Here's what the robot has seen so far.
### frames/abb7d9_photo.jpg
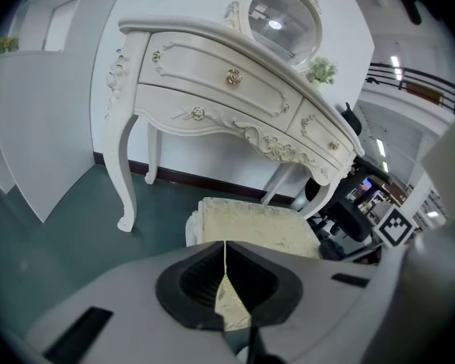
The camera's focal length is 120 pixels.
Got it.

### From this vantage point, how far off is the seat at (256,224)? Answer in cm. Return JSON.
{"value_cm": 24.4}

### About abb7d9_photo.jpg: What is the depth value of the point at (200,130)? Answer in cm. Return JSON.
{"value_cm": 26.1}

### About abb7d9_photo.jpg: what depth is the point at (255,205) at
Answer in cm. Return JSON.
{"value_cm": 29.8}

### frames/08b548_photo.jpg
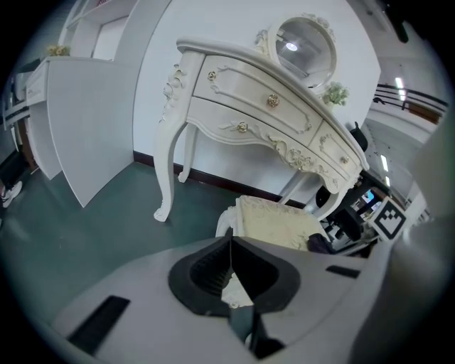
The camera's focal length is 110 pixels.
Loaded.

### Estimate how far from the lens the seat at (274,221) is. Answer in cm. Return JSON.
{"value_cm": 24.1}

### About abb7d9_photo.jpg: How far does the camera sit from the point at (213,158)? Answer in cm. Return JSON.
{"value_cm": 80.5}

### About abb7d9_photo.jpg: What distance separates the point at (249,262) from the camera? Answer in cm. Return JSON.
{"value_cm": 7.5}

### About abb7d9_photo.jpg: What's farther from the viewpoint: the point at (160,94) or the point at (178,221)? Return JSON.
{"value": "point at (178,221)"}

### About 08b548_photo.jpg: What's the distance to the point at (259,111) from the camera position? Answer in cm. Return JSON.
{"value_cm": 25.0}

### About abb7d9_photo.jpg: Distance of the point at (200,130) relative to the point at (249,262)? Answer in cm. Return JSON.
{"value_cm": 27.1}

